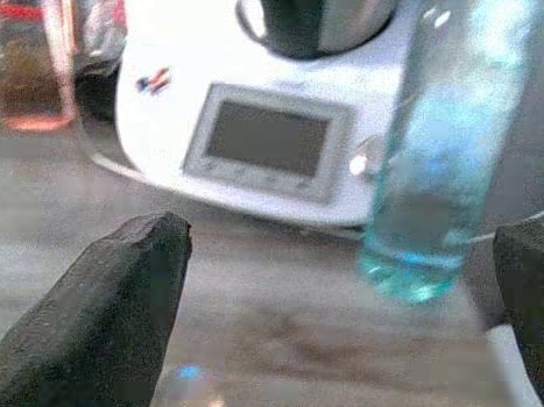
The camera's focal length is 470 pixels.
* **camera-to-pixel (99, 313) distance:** 7 cm
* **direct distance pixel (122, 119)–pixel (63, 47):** 18 cm
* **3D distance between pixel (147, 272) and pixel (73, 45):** 52 cm
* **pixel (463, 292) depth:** 32 cm
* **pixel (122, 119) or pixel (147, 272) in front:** Pixel (147, 272)
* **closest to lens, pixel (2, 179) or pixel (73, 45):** Pixel (2, 179)
